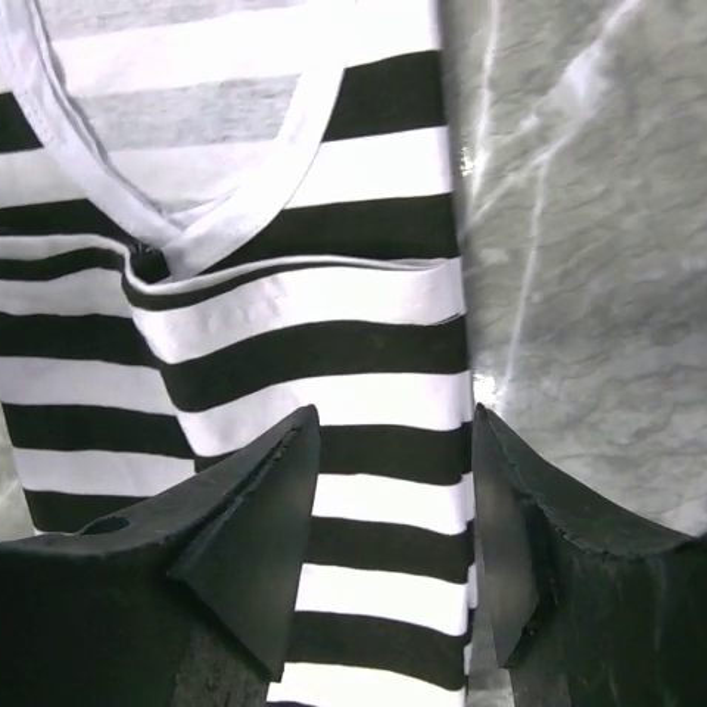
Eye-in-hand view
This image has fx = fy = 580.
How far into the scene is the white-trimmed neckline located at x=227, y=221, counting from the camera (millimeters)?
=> 198
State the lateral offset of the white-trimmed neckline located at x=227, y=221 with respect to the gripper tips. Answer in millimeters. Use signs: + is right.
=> -59
